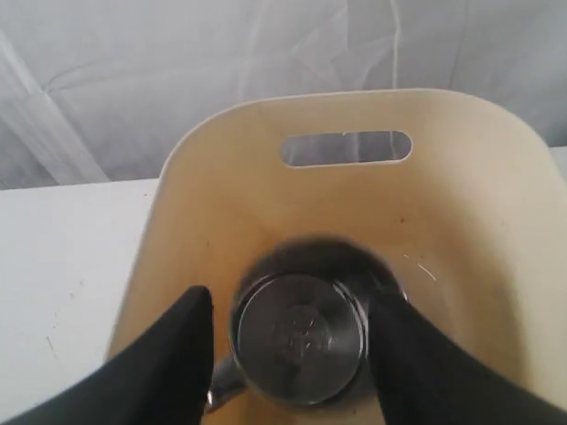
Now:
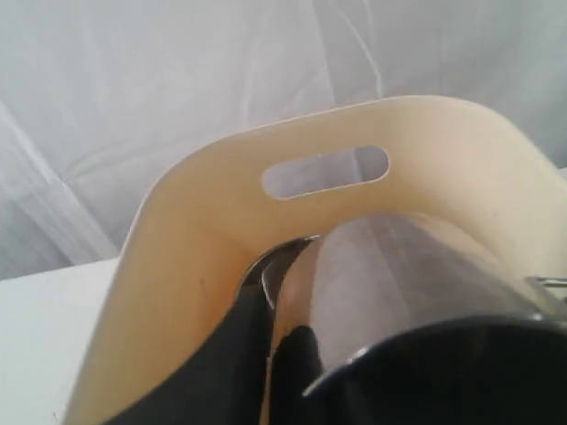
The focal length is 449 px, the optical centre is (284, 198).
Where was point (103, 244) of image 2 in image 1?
[87, 162]
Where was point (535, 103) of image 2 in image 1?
[546, 74]
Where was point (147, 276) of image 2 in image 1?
[170, 253]
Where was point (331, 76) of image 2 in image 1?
[350, 20]
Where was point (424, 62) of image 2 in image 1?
[449, 18]
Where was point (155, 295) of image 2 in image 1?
[176, 271]
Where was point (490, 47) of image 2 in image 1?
[519, 12]
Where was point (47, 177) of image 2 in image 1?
[28, 87]
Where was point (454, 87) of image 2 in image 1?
[473, 48]
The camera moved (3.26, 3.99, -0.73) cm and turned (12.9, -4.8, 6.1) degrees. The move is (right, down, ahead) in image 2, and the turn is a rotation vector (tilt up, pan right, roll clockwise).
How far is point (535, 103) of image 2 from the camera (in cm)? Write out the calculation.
Match in image 1: (546, 74)
Lens distortion: small
Without the rotation = (546, 74) rotated by (-12.9, 4.8, -6.1) degrees = (576, 145)
Parallax in y = 145 - 103 = 42 px
Pixels from centre = 145 - 198 = -53 px
Depth = (focal length * move down - pixels from centre * move ahead) / parallax = (449 * 3.99 - (-53) * (-0.73)) / 42 = (1791.51 - 38.69) / 42 = 1752.82 / 42 = 41.7 cm
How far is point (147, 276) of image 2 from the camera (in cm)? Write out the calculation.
Match in image 1: (170, 253)
Lens distortion: small
Without the rotation = (170, 253) rotated by (-12.9, 4.8, -6.1) degrees = (216, 369)
Parallax in y = 369 - 276 = 93 px
Pixels from centre = 369 - 198 = 171 px
Depth = (focal length * move down - pixels from centre * move ahead) / parallax = (449 * 3.99 - 171 * (-0.73)) / 93 = (1791.51 - (-124.83)) / 93 = 1916.34 / 93 = 20.6 cm
